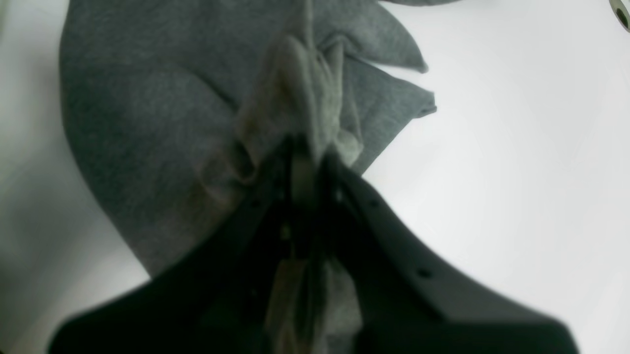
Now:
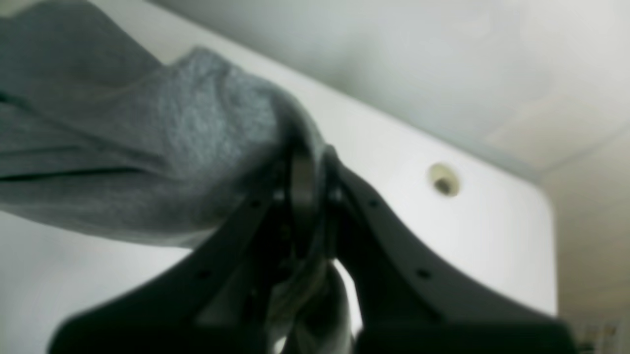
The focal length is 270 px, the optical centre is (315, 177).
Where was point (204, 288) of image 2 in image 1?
on the gripper
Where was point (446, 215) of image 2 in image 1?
out of view
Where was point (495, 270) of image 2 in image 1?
out of view
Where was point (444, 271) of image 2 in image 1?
on the gripper
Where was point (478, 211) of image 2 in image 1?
out of view
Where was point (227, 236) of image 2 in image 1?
on the gripper
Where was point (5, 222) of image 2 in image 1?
out of view
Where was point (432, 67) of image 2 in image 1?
out of view
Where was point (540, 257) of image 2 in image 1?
out of view
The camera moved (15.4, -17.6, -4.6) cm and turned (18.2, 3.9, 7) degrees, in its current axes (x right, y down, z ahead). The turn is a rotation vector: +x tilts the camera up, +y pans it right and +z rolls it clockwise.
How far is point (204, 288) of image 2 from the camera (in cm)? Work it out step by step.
Match in image 1: it moves with the camera, so can't triangulate
Depth by eye ≈ 5.5 cm
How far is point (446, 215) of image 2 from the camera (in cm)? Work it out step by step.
Match in image 1: out of view, so can't triangulate
Depth by eye ≈ 45.5 cm
